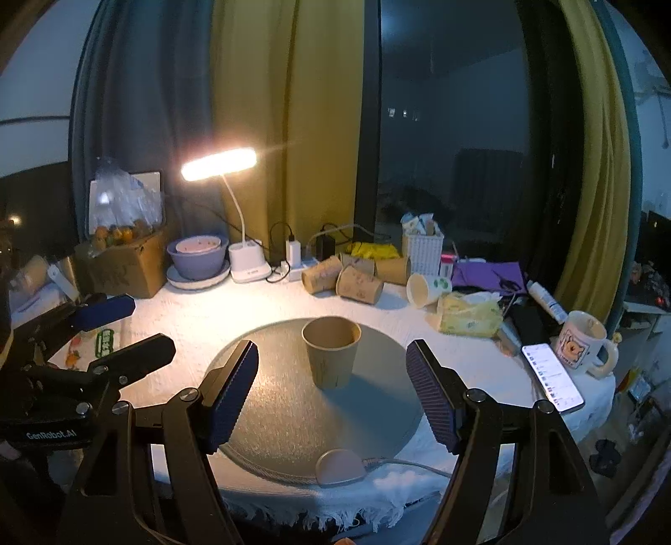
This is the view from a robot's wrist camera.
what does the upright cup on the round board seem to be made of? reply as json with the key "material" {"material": "paper"}
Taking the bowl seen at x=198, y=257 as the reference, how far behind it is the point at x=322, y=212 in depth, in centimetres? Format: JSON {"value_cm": 11.8}
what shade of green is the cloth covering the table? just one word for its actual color white
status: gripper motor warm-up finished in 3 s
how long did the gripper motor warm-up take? the gripper motor warm-up took 3 s.
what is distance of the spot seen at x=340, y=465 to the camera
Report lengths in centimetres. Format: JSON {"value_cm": 21.2}
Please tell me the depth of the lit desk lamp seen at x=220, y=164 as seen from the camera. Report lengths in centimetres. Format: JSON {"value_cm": 43.3}
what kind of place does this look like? it looks like a table inside a room, next to a window with curtains.
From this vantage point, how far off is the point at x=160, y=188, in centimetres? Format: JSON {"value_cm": 58.0}
